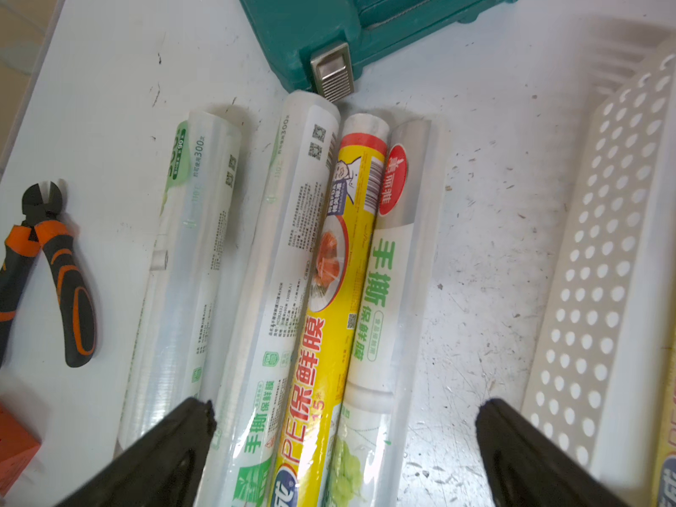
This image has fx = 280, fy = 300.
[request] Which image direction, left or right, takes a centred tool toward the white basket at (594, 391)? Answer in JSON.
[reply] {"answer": "right"}
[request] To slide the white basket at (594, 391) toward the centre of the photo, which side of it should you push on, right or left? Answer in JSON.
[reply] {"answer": "right"}
